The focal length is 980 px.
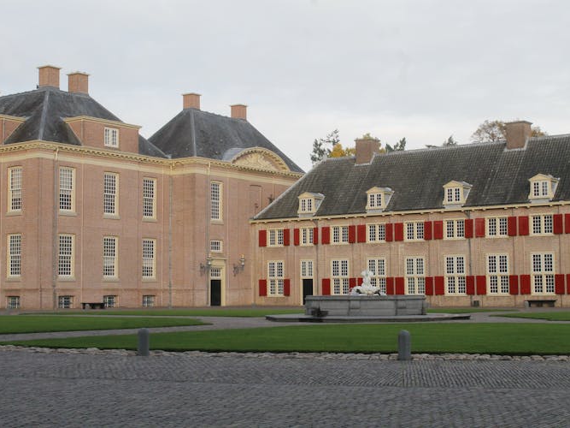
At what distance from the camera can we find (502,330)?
998 inches

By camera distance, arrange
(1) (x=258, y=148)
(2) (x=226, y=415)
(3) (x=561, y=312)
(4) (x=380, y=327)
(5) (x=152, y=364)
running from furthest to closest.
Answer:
(1) (x=258, y=148) > (3) (x=561, y=312) > (4) (x=380, y=327) > (5) (x=152, y=364) > (2) (x=226, y=415)

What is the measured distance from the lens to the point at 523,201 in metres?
49.7

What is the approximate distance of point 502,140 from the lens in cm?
5437

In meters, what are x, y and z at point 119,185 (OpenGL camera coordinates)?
(-9.26, 1.60, -54.50)

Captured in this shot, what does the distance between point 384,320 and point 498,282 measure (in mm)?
19688

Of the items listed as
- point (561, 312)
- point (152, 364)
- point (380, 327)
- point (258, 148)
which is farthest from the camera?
point (258, 148)

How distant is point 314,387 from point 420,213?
3961 centimetres

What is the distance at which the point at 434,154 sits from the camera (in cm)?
5647

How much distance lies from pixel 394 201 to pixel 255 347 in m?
35.5

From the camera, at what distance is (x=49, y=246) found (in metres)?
50.8

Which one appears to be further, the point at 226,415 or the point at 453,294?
the point at 453,294

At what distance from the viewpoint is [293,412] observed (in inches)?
462

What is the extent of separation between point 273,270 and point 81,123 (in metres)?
15.0

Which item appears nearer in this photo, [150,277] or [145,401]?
[145,401]

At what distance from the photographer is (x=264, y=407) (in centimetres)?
1216

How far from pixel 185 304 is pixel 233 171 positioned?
8.82m

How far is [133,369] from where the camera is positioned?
16.9 meters

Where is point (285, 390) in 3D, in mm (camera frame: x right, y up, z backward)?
(0, -2501, -13852)

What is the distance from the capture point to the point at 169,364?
17.8 m

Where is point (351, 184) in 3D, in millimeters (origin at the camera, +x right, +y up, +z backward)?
(3957, 1751, -58062)

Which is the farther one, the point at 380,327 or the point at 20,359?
the point at 380,327

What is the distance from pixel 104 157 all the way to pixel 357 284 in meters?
15.6
